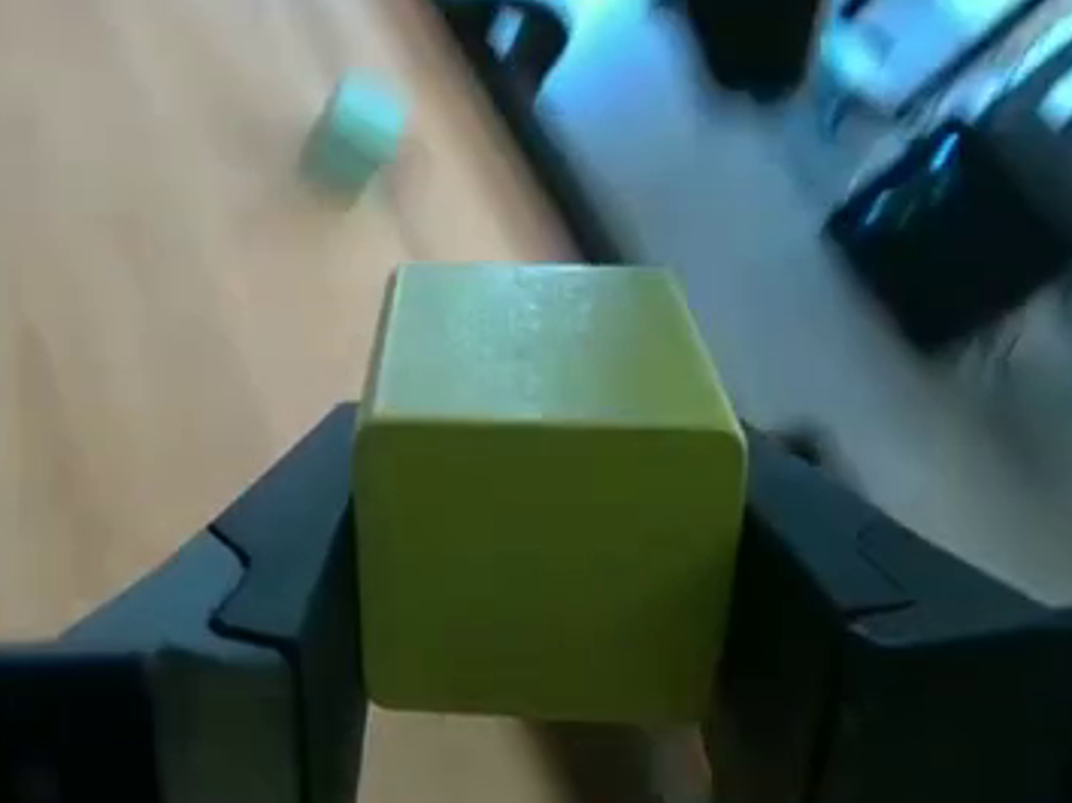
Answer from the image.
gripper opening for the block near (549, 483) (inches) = 1.2
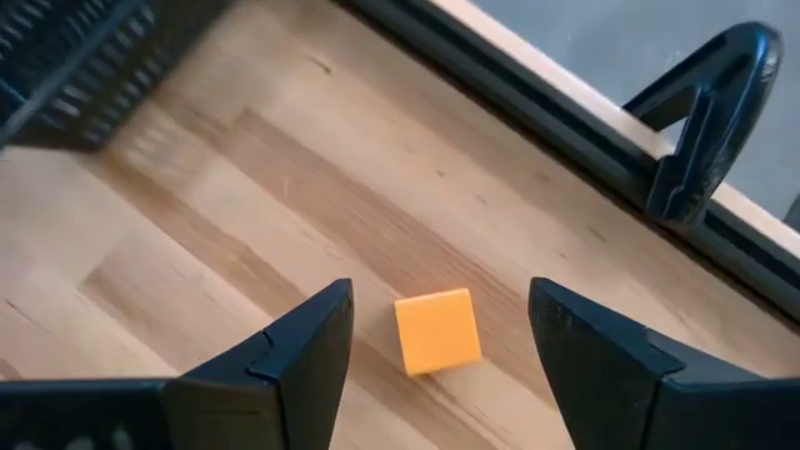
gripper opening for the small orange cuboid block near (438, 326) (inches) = 1.2
